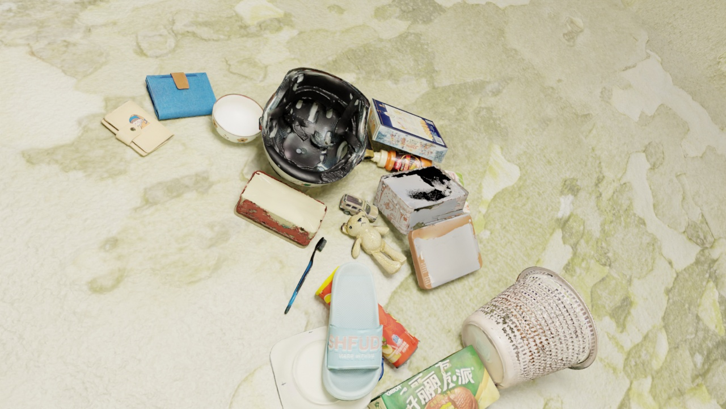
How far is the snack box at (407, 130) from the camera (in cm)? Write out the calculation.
Edges: (367, 118), (448, 149)
True span across the view ≈ 21.1 cm
Span in pixels = √((448 − 367)² + (149 − 118)²) = 87 px
Focal length ≈ 520 px
Distance = focal length × true span ÷ span in pixels = 520 × 21.1 ÷ 87 = 126.1 cm
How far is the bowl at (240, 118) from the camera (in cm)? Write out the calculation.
Edges: (211, 113), (262, 113)
True span across the view ≈ 11.0 cm
Span in pixels = 262 − 211 = 51 px
Distance = focal length × true span ÷ span in pixels = 520 × 11.0 ÷ 51 = 112.2 cm
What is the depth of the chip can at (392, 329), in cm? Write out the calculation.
Edges: (325, 279), (410, 357)
True span across the view ≈ 22.1 cm
Span in pixels = √((410 − 325)² + (357 − 279)²) = 115 px
Distance = focal length × true span ÷ span in pixels = 520 × 22.1 ÷ 115 = 99.9 cm
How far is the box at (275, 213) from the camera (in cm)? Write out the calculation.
Edges: (242, 189), (319, 228)
True span across the view ≈ 17.2 cm
Span in pixels = √((319 − 242)² + (228 − 189)²) = 86 px
Distance = focal length × true span ÷ span in pixels = 520 × 17.2 ÷ 86 = 104.0 cm
